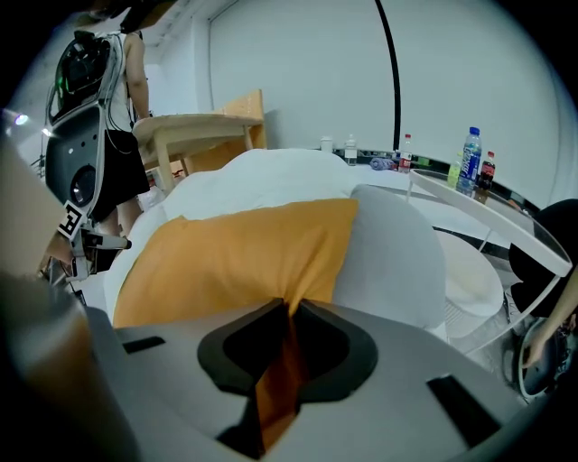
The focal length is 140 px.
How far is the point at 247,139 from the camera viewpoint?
0.822 meters

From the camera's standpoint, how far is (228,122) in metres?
0.614

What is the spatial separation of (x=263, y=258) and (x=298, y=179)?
0.249 metres

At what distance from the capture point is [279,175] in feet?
1.112

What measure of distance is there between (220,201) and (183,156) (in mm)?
1571

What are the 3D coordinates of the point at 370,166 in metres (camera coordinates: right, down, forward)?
(0.482, -0.403, 0.693)

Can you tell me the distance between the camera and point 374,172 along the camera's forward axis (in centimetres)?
67.6

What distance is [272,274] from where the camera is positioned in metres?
0.117

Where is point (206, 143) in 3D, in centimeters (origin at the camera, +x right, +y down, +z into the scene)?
(-60.0, -64.2, 75.8)

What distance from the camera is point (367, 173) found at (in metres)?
0.703

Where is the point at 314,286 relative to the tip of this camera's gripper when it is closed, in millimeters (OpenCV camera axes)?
(27, -7, 3)

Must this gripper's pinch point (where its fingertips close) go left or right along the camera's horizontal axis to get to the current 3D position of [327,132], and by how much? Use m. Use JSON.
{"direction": "right", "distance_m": 0.277}

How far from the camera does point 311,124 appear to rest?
856 millimetres

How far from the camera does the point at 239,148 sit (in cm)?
97.8

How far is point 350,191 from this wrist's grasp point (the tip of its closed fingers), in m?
0.240

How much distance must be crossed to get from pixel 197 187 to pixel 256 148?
0.694 metres

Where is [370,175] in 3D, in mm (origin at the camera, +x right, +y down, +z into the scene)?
(476, -344, 696)

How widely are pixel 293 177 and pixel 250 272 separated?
270 mm

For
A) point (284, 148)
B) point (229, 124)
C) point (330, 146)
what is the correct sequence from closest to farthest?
point (229, 124) < point (330, 146) < point (284, 148)

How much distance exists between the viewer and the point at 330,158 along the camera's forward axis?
298mm

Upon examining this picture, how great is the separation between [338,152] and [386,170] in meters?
0.393

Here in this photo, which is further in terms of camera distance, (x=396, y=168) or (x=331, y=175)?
(x=396, y=168)

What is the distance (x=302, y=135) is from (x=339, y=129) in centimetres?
29.4

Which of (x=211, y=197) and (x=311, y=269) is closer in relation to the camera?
(x=311, y=269)

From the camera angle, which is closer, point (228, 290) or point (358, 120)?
point (228, 290)

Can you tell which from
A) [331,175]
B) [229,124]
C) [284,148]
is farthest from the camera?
[284,148]
